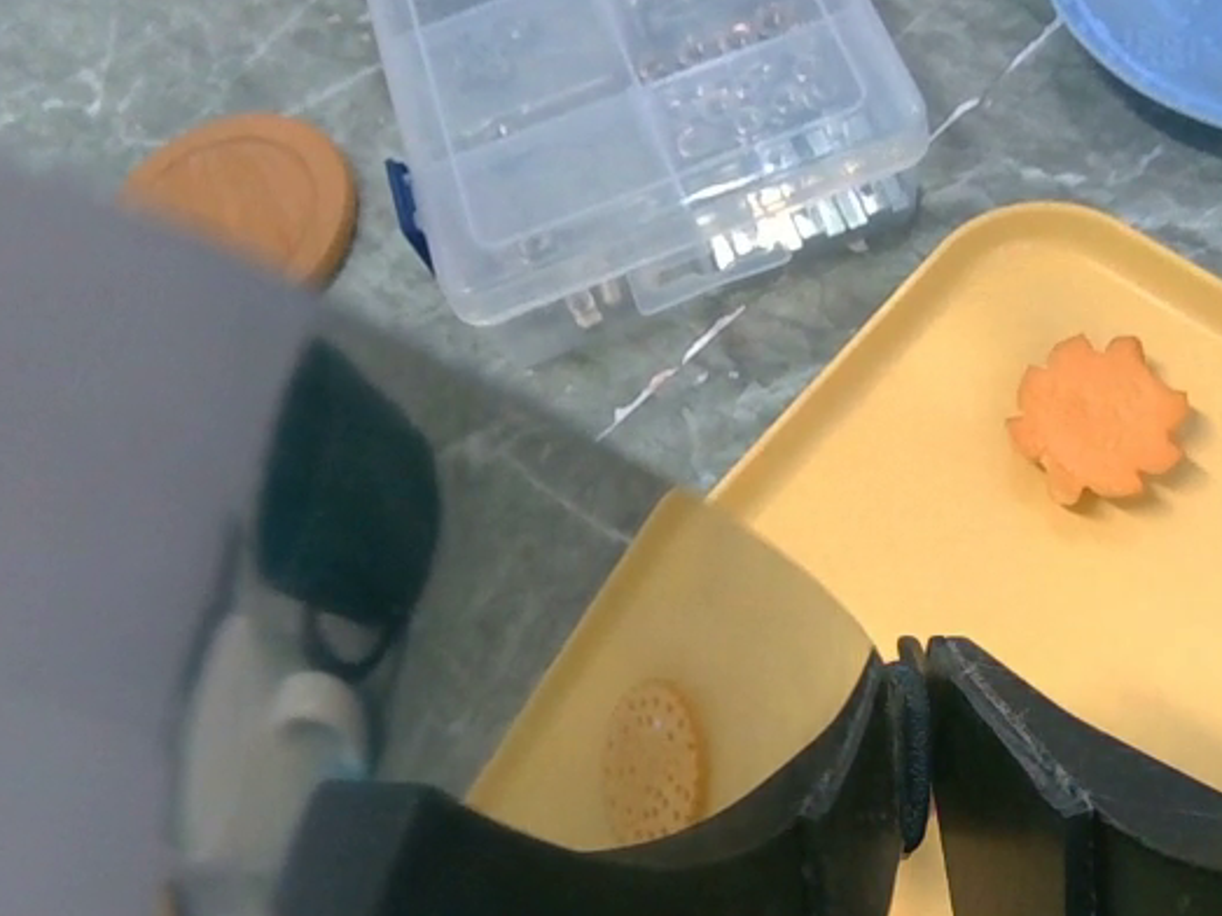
Is the small orange treat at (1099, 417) too wide to fit in the gripper, which opens to 0.82 in?
=> yes
If we moved the small orange treat instead of the camera, which way sideways would it need to go to be horizontally centred in the photo?
=> left
